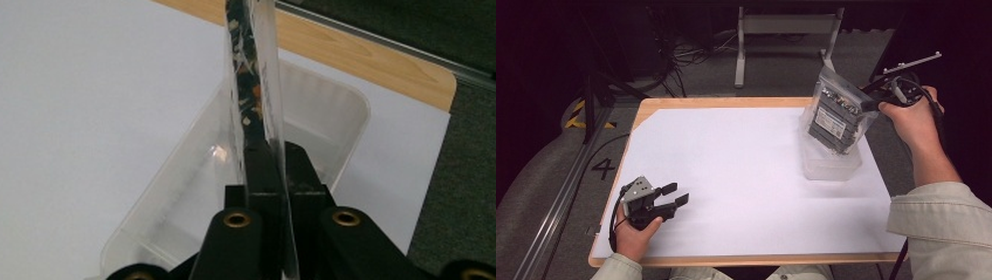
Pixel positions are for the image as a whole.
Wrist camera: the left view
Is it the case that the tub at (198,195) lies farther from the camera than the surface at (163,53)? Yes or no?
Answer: No
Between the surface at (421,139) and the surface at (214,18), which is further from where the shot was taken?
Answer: The surface at (214,18)
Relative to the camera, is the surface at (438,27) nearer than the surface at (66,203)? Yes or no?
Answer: No
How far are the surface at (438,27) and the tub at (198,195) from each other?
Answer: 129.6 cm
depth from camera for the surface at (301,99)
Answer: 32.2 cm
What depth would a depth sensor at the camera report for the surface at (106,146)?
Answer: 35.8 cm
